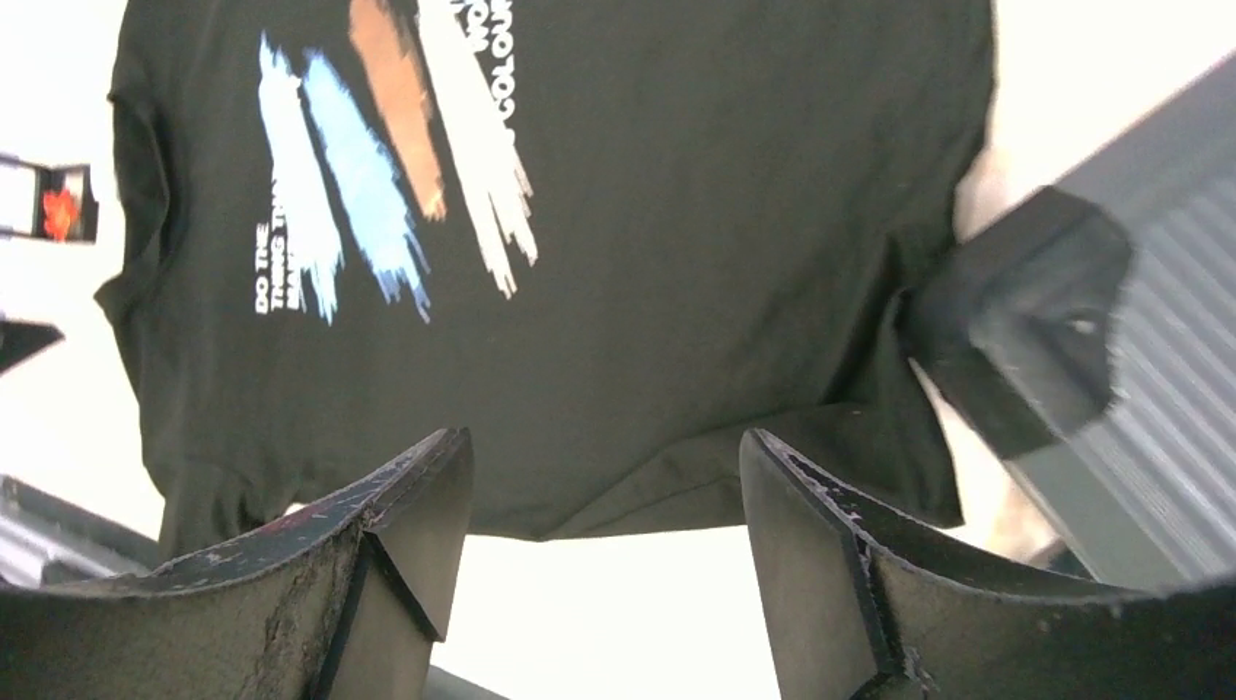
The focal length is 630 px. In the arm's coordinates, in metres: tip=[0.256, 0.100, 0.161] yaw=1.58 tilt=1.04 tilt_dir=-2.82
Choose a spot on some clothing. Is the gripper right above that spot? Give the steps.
Clothing: pixel (556, 225)
Where the gripper would land: (758, 428)
Offset right in the picture: about -0.104 m
Offset up in the picture: about 0.104 m
Picture right, in the arm's axes = (cos(yaw), sin(yaw)) = (cos(1.58), sin(1.58)) = (-0.009, 1.000)
Picture up, in the arm's axes = (-sin(yaw), cos(yaw)) = (-1.000, -0.009)
Move = offset right * picture right + offset up * picture up = -0.104 * (-0.009, 1.000) + 0.104 * (-1.000, -0.009) = (-0.103, -0.105) m
New position = tip + move = (0.256, 0.100) + (-0.103, -0.105) = (0.153, -0.005) m
Distance to move = sqrt((-0.103)^2 + (-0.105)^2) = 0.147 m
Lined up (within 0.02 m)? 0.147 >= 0.02, so no
